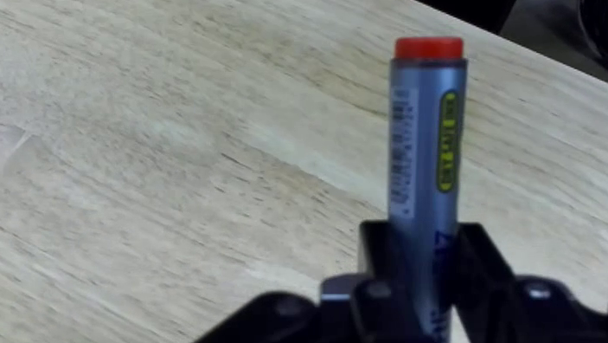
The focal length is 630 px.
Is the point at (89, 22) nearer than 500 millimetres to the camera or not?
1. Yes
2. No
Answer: 1.
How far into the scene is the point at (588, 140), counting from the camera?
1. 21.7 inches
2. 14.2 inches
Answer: 2.
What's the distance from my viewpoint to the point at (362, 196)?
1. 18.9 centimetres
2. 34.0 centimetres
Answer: 2.
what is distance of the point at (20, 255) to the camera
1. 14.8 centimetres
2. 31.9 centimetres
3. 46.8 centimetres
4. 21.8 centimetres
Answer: 2.
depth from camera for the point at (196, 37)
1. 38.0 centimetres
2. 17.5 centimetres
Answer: 1.
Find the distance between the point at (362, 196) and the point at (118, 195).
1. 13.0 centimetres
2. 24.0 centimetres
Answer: 1.
